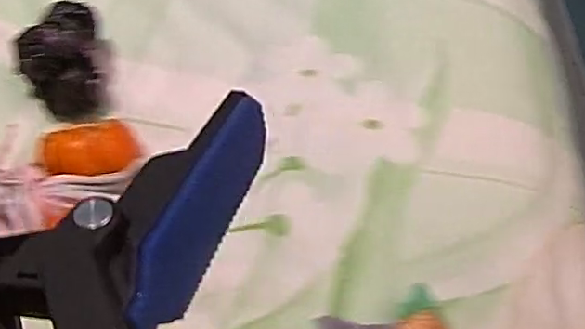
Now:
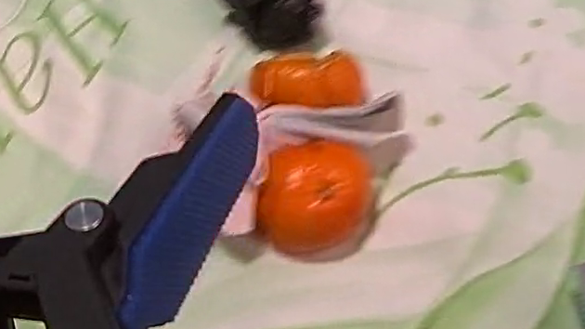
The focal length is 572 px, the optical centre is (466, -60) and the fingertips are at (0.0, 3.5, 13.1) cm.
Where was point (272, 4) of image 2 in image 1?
[58, 78]
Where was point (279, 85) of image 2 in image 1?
[59, 155]
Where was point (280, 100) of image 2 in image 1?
[60, 170]
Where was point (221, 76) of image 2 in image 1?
[18, 150]
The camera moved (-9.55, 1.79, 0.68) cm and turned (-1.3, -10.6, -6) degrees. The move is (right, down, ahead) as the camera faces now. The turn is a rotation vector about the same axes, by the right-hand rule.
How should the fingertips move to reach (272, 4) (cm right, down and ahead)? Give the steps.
Match in image 1: (58, 78)
Lens distortion: too large to triangulate
Depth by eye ≈ 32.8 cm
Right of the camera ≈ -11.7 cm
Down from the camera ≈ 3.8 cm
Offset = (right, down, depth) − fingertips = (-11.7, 3.8, 32.8) − (0.0, 3.5, 13.1) = (-11.7, 0.3, 19.7) cm
Would the fingertips close on that exact spot? no
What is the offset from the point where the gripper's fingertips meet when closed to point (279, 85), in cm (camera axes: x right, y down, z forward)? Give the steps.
Match in image 1: (59, 155)
Lens distortion: too large to triangulate
Depth by eye ≈ 28.2 cm
Right of the camera ≈ -9.8 cm
Down from the camera ≈ 7.6 cm
Offset = (right, down, depth) − fingertips = (-9.8, 7.6, 28.2) − (0.0, 3.5, 13.1) = (-9.8, 4.1, 15.1) cm
Would the fingertips close on that exact spot? no
